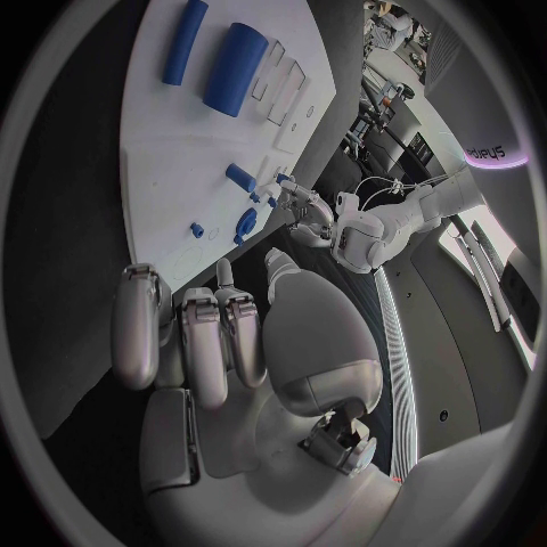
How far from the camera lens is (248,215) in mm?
313

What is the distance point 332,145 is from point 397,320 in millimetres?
2013

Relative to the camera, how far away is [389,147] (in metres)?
1.007

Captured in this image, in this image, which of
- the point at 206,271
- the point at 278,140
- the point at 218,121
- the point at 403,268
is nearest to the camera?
the point at 218,121

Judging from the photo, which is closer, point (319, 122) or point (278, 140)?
point (278, 140)

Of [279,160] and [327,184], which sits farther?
[327,184]

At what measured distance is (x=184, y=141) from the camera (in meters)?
0.103

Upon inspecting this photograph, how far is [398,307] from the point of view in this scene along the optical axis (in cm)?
171.0

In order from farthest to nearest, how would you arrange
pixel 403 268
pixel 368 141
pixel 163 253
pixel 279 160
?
pixel 403 268
pixel 368 141
pixel 279 160
pixel 163 253

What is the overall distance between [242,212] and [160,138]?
0.713ft

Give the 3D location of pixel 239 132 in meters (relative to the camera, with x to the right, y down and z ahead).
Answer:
(-0.035, -0.136, 0.155)

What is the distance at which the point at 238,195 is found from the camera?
239 millimetres

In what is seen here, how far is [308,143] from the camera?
34.5 centimetres

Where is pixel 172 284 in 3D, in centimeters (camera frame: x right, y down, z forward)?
(-16.4, 1.6, 23.1)

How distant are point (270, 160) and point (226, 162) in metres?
0.121

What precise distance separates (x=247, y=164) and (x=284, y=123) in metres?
0.087

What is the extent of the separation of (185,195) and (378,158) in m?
1.759

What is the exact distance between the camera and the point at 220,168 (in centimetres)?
15.4

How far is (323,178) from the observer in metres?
1.278

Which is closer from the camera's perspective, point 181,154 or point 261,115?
point 181,154

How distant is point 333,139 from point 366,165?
84.29 inches

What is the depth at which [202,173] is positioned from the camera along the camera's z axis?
0.450ft

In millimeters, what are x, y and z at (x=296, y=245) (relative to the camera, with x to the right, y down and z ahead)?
(243, -191, 1321)
